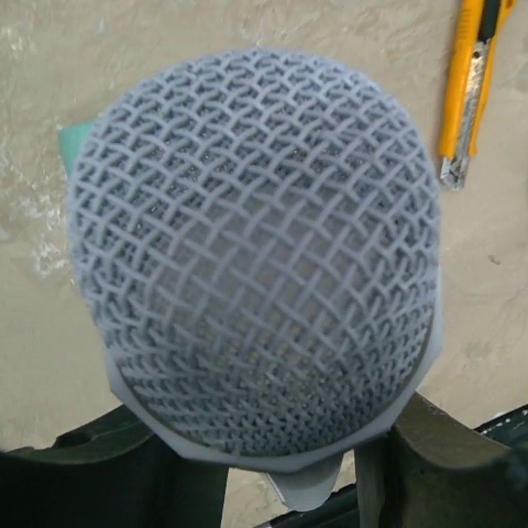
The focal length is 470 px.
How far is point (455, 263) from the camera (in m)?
0.374
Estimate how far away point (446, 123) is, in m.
0.337
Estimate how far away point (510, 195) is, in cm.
37.3
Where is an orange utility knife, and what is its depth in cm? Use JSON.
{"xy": [470, 65], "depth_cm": 32.7}
